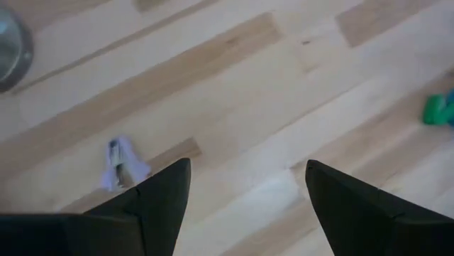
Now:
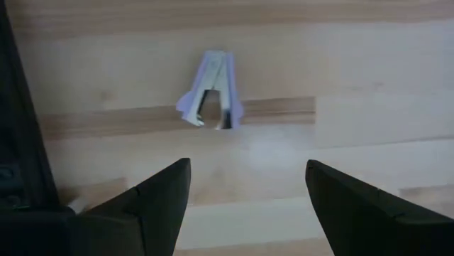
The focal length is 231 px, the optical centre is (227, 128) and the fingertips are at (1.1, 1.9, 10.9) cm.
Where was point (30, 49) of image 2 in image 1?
out of view
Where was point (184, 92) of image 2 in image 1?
[103, 174]
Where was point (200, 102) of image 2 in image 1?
[117, 175]
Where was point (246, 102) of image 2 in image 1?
[150, 160]
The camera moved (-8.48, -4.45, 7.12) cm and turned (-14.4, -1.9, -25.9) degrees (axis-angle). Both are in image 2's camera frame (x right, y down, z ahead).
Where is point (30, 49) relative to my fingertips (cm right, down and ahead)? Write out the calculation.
In image 1: out of view, so can't triangulate
Depth by eye ≈ 15.9 cm
Right of the camera ≈ -13.7 cm
Down from the camera ≈ -5.5 cm
Offset = (right, down, depth) - fingertips = (-13.7, -5.5, 15.9) - (1.1, 1.9, 10.9) = (-14.8, -7.4, 5.0) cm
Is that point where the fingertips would close? no
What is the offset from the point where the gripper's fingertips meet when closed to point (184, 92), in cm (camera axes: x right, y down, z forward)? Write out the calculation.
In image 1: (103, 174)
Lens distortion: small
Corrected for the turn = (103, 174) rotated by (14.4, 1.9, 25.9) degrees = (116, 60)
Parallax in x = 116 - 184 = -68 px
Pixels from centre = 116 - 227 = -111 px
Depth = (focal length · move right - pixels from centre · move ahead) / parallax = (231 · (-8.48) - (-111) · 7.12) / (-68) = (-1958.88 - (-790.32)) / (-68) = -1168.56 / (-68) = 17.2 cm
Right of the camera = (x - centre x) · depth / focal length = (184 - 227) · 17.2 / 231 = -3.2 cm
Down from the camera = (y - centre y) · depth / focal length = (92 - 128) · 17.2 / 231 = -2.7 cm
Offset = (right, down, depth) - fingertips = (-3.2, -2.7, 17.2) - (1.1, 1.9, 10.9) = (-4.3, -4.6, 6.3) cm
Is that point where the fingertips would close? no
